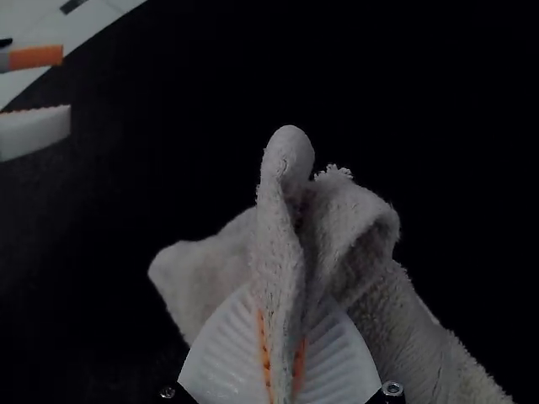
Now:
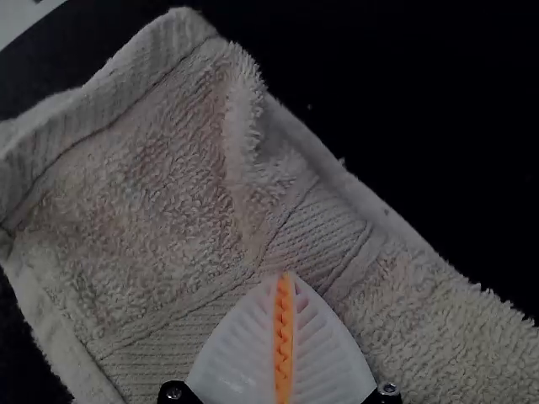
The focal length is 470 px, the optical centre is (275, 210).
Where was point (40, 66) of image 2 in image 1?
[96, 104]
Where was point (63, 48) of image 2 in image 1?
[117, 88]
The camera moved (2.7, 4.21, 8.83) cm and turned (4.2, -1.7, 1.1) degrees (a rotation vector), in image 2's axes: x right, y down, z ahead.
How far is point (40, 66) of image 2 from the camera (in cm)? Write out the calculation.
In image 1: (96, 104)
Lens distortion: too large to triangulate
Estimated depth: about 27.1 cm
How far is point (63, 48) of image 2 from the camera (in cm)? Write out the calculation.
In image 1: (117, 88)
Lens distortion: too large to triangulate
Estimated depth: about 27.7 cm
